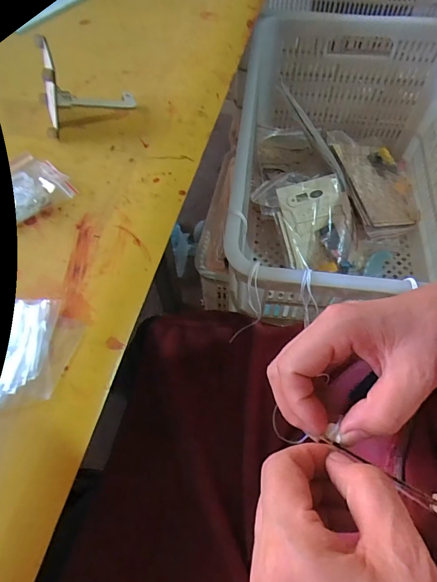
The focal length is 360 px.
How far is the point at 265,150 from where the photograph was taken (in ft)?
2.987

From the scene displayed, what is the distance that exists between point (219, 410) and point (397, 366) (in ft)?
0.781

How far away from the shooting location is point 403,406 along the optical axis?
0.209m

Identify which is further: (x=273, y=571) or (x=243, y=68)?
(x=243, y=68)

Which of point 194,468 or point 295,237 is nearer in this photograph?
point 194,468

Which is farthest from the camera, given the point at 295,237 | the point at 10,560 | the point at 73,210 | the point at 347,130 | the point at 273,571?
the point at 347,130

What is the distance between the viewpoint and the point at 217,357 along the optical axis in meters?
0.450

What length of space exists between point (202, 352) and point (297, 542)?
0.309m

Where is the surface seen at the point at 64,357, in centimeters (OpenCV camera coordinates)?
(-11.5, 5.0, 27.1)

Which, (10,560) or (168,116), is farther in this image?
(168,116)

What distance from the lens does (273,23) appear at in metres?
0.801

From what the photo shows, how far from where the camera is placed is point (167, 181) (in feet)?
1.221

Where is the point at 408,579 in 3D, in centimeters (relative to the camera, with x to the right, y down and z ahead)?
(7.8, 11.9, 15.0)

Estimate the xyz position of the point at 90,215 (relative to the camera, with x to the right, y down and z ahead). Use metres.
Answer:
(-0.121, -0.072, 0.345)

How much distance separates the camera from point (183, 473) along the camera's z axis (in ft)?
1.260

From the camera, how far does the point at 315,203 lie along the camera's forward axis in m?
0.777

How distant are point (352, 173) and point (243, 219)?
499 millimetres

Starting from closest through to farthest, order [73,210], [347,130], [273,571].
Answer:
[273,571]
[73,210]
[347,130]

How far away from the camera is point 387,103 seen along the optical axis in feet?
2.917

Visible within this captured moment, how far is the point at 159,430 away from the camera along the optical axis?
0.413 meters

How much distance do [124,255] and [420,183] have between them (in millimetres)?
811

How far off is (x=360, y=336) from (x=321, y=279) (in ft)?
0.612

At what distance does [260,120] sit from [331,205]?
1.252 ft
